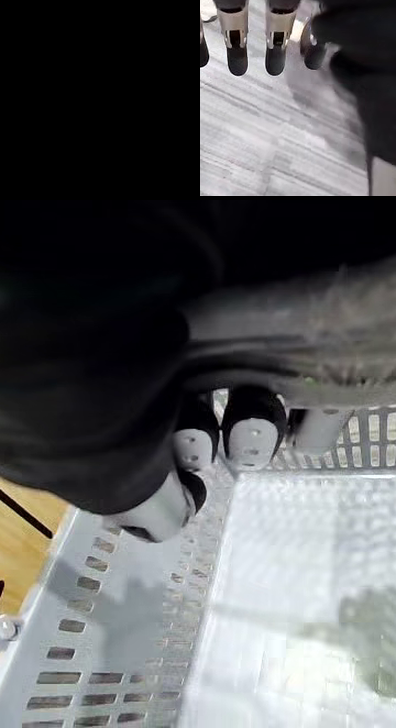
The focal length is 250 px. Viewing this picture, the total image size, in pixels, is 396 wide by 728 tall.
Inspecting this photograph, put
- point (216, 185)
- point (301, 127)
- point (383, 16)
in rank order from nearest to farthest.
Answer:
point (383, 16) < point (216, 185) < point (301, 127)

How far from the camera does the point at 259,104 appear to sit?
30.49 inches

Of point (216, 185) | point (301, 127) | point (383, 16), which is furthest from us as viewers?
point (301, 127)

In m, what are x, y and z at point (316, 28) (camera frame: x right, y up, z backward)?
(0.005, 0.018, -0.074)

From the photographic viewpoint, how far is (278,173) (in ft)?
2.250

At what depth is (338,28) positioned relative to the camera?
0.218ft

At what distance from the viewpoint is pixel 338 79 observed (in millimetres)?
78

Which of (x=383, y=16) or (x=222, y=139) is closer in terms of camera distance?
(x=383, y=16)

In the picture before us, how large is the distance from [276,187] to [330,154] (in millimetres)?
231

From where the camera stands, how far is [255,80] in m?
0.813

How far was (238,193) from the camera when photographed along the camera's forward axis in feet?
1.974

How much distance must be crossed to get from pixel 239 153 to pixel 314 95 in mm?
370

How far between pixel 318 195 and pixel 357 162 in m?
0.206

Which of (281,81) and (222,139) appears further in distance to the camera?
(281,81)

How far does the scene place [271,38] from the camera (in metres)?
0.168

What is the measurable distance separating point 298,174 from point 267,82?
0.310 m

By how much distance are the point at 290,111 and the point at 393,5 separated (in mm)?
768

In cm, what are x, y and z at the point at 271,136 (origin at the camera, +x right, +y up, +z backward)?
(-7.7, -11.4, -73.6)

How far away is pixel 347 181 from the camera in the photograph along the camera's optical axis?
2.601 ft

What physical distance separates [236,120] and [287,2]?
0.613m

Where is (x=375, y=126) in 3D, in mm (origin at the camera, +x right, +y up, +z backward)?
(21, -8, -75)

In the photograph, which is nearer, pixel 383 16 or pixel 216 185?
pixel 383 16

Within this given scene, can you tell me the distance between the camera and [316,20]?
0.074 m
